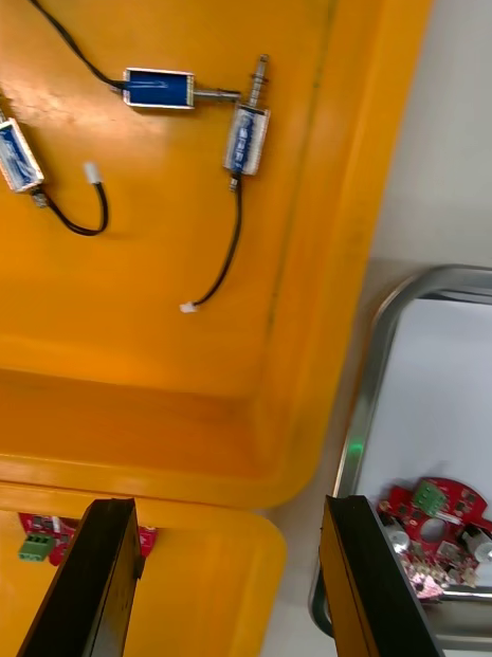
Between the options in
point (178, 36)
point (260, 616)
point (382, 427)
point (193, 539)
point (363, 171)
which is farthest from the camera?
point (193, 539)

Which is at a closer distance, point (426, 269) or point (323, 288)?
point (323, 288)

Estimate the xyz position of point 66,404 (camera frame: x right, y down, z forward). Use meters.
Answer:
(-0.095, 0.040, 0.218)

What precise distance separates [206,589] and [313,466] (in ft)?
0.569

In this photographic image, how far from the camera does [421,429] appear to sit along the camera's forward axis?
0.263m

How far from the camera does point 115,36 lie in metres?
0.183

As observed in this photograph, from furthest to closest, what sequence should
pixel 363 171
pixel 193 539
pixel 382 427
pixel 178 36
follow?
1. pixel 193 539
2. pixel 382 427
3. pixel 178 36
4. pixel 363 171

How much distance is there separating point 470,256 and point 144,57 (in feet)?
0.647

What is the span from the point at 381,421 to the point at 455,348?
0.062 m

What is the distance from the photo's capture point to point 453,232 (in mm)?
226

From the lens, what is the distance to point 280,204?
0.213m

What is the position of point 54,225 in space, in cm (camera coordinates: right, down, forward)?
(-9.9, -5.3, 20.9)

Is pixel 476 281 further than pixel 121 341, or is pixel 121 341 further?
pixel 121 341

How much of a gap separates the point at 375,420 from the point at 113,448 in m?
0.155

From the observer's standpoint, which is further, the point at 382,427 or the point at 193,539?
the point at 193,539

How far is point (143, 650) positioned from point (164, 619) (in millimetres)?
35

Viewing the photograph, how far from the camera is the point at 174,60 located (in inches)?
7.40

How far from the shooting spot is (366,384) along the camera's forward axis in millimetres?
219

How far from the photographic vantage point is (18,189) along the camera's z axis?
7.40 inches

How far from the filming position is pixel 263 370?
0.795 ft

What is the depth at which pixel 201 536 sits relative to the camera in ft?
0.923

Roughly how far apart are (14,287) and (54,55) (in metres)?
0.116

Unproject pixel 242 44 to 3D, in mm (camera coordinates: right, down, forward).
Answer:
(-1, -133, 188)
